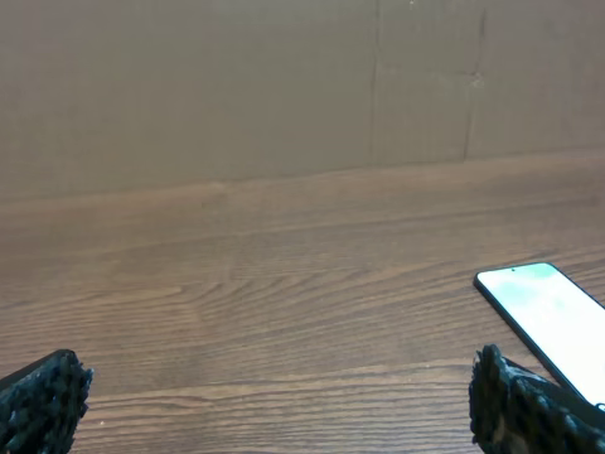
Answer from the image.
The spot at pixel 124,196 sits 59.2 centimetres from the camera.
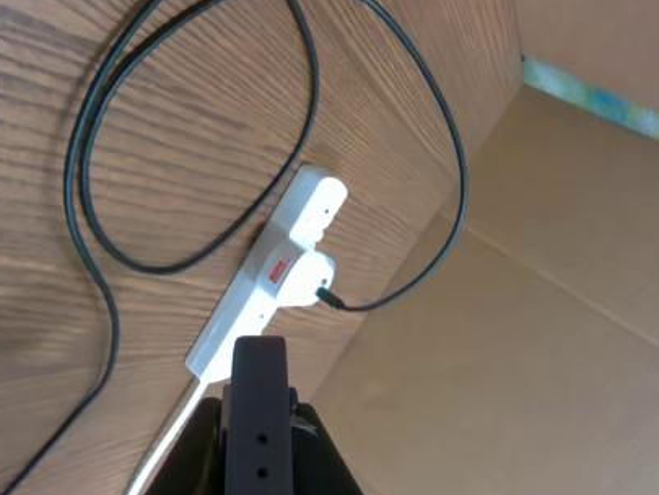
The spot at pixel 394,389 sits 77.0 centimetres from the camera.
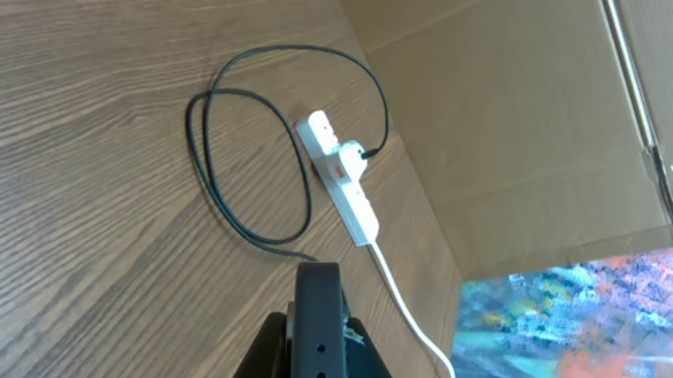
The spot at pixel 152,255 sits 35.0 centimetres from the camera.
